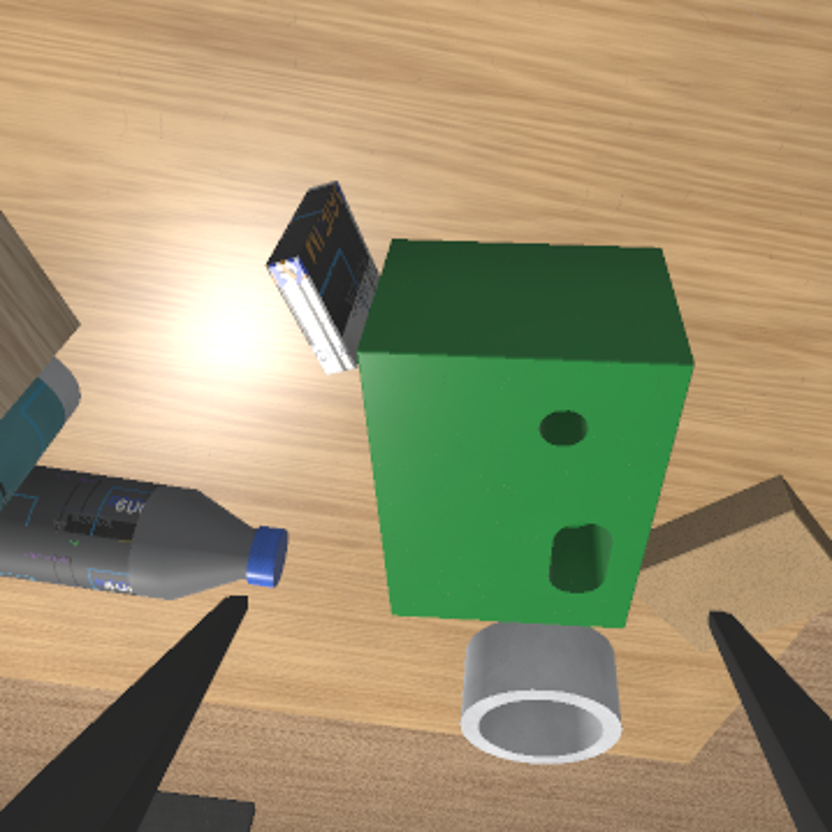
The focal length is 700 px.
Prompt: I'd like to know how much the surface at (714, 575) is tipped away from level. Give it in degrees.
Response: 0°

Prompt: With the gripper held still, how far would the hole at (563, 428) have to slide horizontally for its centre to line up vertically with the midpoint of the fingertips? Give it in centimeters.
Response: 3.0 cm

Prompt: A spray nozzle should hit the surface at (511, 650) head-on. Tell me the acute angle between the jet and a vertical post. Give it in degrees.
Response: 90°

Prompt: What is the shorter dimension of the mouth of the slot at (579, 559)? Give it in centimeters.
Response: 2.3 cm

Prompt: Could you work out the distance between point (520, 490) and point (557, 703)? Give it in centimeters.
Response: 28.5 cm

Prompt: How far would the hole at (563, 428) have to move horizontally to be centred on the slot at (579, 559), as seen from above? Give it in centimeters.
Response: 7.0 cm

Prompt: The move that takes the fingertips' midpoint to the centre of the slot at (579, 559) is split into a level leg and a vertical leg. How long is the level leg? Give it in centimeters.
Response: 9.4 cm

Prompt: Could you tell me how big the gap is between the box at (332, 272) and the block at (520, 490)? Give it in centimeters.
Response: 0.5 cm

